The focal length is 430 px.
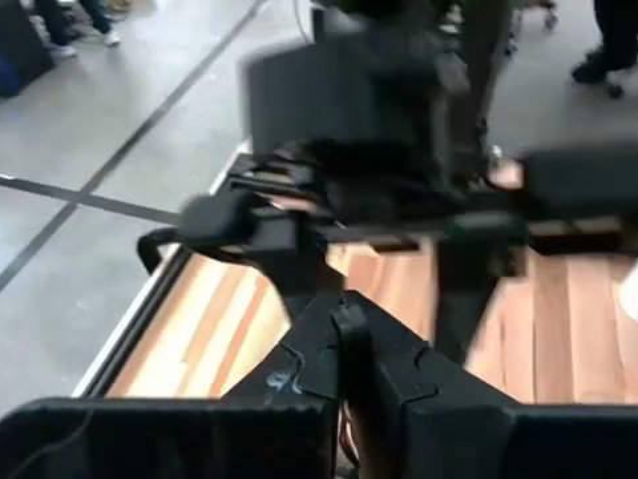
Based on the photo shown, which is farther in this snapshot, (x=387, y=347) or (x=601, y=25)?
(x=601, y=25)

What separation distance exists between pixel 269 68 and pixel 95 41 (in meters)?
3.951

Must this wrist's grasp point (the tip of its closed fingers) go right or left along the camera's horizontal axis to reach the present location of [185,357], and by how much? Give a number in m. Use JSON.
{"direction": "left", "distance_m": 0.182}

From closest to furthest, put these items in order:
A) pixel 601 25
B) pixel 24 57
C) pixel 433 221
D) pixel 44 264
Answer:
1. pixel 433 221
2. pixel 44 264
3. pixel 601 25
4. pixel 24 57

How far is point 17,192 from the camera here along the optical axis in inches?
85.76

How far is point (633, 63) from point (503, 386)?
272.3 centimetres

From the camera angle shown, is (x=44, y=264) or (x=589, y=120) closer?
(x=44, y=264)

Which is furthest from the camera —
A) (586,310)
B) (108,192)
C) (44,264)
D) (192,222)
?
(108,192)

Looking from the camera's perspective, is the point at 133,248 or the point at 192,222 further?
the point at 133,248

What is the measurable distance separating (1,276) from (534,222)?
7.238 ft

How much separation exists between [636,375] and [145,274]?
5.414 feet

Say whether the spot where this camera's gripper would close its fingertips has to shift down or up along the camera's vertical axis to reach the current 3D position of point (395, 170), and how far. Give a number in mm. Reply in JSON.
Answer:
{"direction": "up", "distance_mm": 45}

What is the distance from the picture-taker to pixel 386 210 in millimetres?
178

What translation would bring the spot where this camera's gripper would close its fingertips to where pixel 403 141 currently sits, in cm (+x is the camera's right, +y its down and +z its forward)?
(2.4, -5.3, 3.7)

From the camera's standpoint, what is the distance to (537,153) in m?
0.147

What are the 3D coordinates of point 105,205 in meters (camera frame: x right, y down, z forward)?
(-1.055, -0.167, 2.068)

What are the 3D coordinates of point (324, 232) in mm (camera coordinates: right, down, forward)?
(2, -3, 195)

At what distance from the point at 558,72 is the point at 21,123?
3310mm

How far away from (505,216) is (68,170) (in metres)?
2.578

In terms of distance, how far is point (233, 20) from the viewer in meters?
3.409

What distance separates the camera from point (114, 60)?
10.145 feet

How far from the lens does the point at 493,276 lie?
0.169 metres

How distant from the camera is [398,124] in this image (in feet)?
0.457

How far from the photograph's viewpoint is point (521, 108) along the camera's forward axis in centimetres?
239.0

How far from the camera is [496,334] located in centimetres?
56.2

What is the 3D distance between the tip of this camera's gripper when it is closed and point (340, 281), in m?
0.105

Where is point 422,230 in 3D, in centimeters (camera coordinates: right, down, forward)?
(4.1, -0.3, 17.4)
